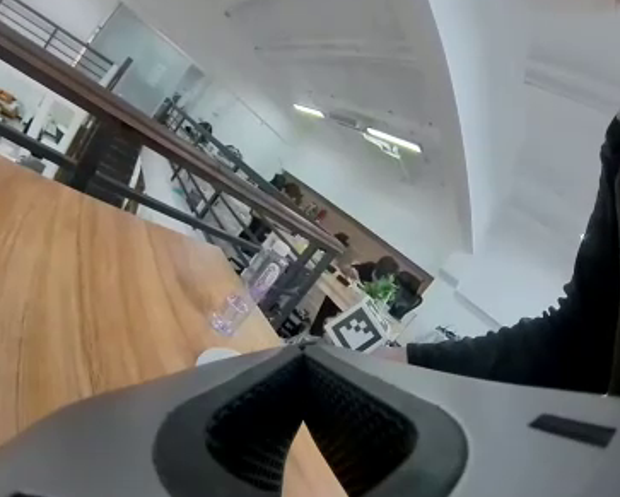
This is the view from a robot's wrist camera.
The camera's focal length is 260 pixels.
(1) Measure the straight-line distance from pixel <67, 197> to pixel <438, 274>. Answer in centimetres. A rough figure will do. Digits only.
Solution: 411
(2) Camera-to-pixel <125, 260> range in centimetres? A rough figure will do. Digits only.
Solution: 44
(3) Determine the distance from pixel <125, 260> to pixel <161, 79>. Answer in centimetres. A rough figure will do. Digits only.
Solution: 607
(4) Pixel <67, 197> is how far from the camera in centimetres? A rough figure will do. Digits only.
Solution: 42
(5) Does pixel <161, 79> or pixel <111, 105> sit farther from the camera?
Solution: pixel <161, 79>
